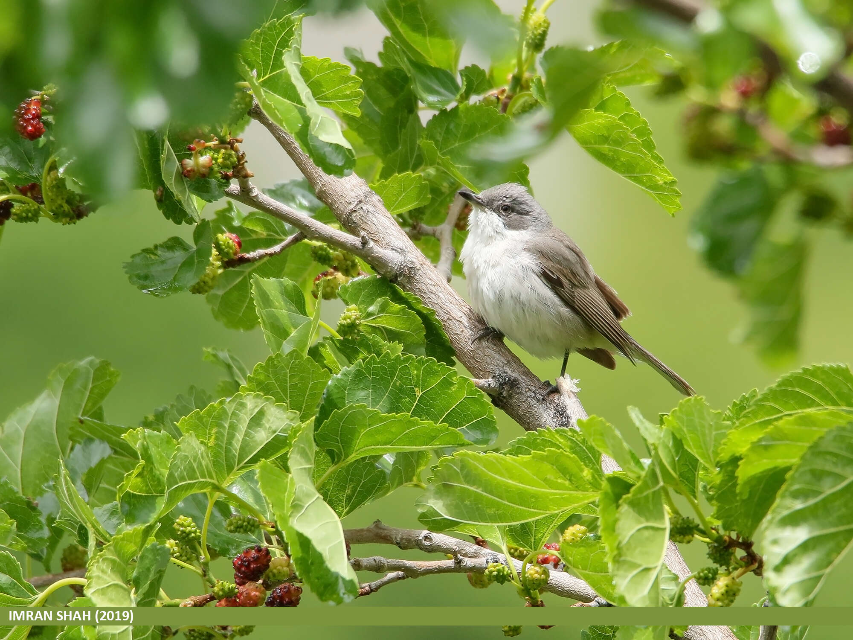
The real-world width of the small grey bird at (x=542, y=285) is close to 4.6cm.
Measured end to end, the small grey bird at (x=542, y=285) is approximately 12.3cm.
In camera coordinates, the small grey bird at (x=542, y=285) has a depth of 46.7cm.
